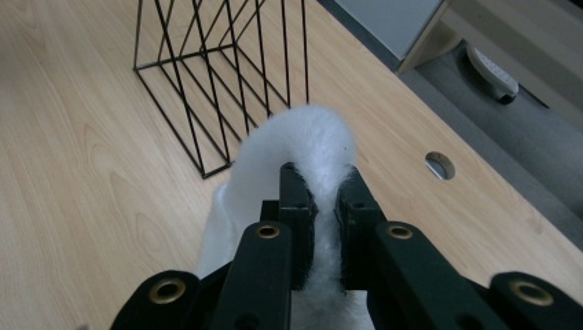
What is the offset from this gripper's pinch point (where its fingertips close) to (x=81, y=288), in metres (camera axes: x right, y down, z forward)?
(-0.189, 0.097, 0.143)

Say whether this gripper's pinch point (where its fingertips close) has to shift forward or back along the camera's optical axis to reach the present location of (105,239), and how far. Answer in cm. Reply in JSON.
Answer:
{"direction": "forward", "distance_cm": 16.7}

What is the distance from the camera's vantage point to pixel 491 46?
118.0 centimetres

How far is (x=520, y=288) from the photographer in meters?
0.055

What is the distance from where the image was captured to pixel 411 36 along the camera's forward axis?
4.576 feet

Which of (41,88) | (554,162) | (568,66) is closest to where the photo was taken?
(41,88)

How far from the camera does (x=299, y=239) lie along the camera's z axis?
82mm

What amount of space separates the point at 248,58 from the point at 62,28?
253 mm

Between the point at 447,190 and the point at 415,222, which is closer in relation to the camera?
the point at 415,222

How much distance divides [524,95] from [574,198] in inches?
26.27

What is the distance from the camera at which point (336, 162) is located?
0.107 metres

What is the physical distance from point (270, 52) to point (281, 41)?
40 millimetres

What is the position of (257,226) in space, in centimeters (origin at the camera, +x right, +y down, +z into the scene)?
(-0.8, 1.5, 7.4)

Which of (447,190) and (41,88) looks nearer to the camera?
(41,88)

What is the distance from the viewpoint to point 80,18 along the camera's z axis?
42.2 cm

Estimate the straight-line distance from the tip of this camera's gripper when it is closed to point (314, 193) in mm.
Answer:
17

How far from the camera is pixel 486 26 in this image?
3.831ft

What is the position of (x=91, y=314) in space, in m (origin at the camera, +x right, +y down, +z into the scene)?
(-0.166, 0.124, 0.247)

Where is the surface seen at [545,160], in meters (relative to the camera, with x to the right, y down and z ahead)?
(1.244, -0.028, 1.443)

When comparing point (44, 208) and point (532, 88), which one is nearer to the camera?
point (44, 208)

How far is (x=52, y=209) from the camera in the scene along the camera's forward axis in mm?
282

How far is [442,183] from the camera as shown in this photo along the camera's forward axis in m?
0.421

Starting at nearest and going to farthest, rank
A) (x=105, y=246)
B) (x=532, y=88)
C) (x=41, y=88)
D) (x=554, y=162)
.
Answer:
(x=105, y=246), (x=41, y=88), (x=532, y=88), (x=554, y=162)

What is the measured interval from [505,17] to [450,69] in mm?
571

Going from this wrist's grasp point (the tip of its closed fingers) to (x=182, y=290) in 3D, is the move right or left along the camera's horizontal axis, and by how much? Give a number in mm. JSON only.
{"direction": "left", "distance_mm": 29}

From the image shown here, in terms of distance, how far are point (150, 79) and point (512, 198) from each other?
0.541m

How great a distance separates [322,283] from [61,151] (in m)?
0.343
